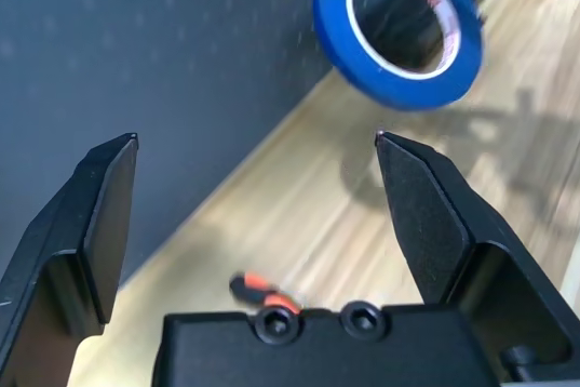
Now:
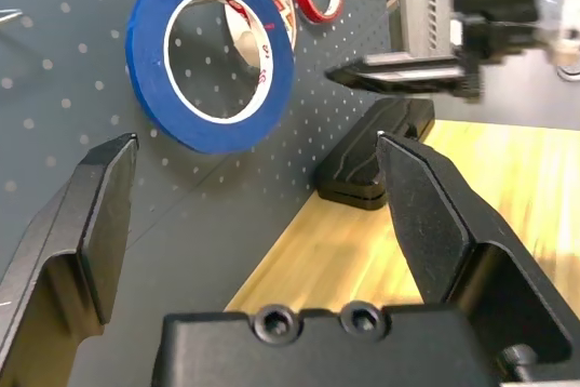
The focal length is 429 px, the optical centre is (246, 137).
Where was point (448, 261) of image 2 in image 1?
on the gripper
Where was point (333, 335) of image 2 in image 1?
on the gripper
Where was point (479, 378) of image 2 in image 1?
on the gripper
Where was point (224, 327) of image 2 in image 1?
on the gripper
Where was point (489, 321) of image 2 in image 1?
on the gripper
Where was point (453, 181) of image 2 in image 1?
on the gripper
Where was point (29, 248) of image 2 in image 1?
on the gripper
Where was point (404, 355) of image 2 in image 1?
on the gripper
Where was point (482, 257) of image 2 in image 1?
on the gripper
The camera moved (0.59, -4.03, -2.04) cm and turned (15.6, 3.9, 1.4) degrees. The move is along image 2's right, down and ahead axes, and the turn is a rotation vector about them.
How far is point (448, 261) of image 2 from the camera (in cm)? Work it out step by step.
Same point in image 1: it moves with the camera, so can't triangulate
Depth ≈ 8.9 cm
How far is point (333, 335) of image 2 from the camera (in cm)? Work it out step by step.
Same point in image 1: it moves with the camera, so can't triangulate
Depth ≈ 6.0 cm
